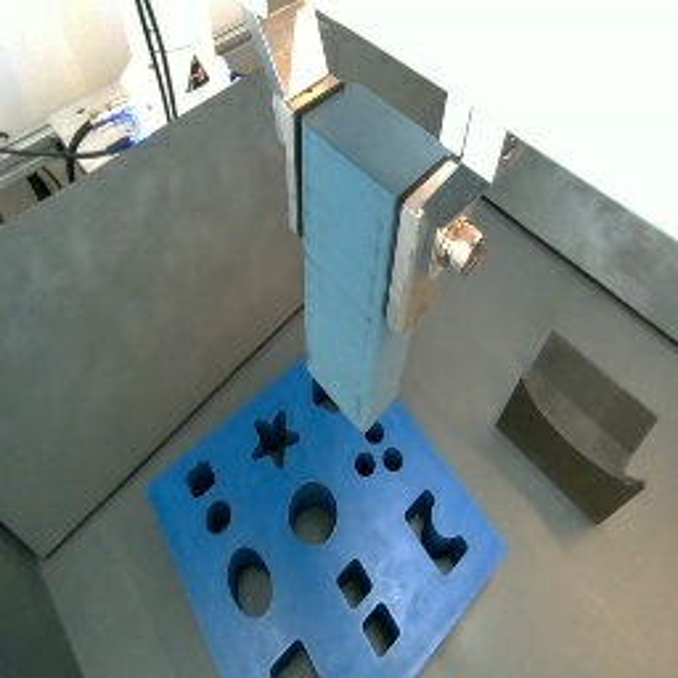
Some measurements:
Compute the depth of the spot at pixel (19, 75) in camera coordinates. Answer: That's 0.735 meters.
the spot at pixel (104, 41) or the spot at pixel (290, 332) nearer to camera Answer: Pretty sure it's the spot at pixel (290, 332).
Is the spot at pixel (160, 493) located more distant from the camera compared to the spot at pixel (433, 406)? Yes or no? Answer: no
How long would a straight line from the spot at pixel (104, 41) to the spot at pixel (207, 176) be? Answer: Estimated: 0.552 meters.
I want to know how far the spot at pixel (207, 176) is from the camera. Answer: I'd estimate 0.452 meters.
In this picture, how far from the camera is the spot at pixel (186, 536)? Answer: 0.352 meters or so.
